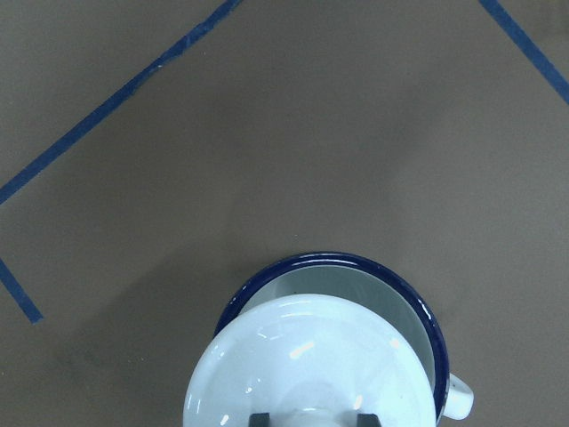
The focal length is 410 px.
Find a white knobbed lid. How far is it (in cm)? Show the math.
Position in the image: (308, 359)
Endpoints: (199, 360), (419, 360)
Size in pixels = 419 - 199 = 220 px
Actual size ≈ 8.9 cm
Depth = focal length × actual size / size in pixels = 410 × 8.9 / 220 = 16.6 cm
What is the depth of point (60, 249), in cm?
30.3
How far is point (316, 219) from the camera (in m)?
0.29
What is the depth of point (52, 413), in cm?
30.0
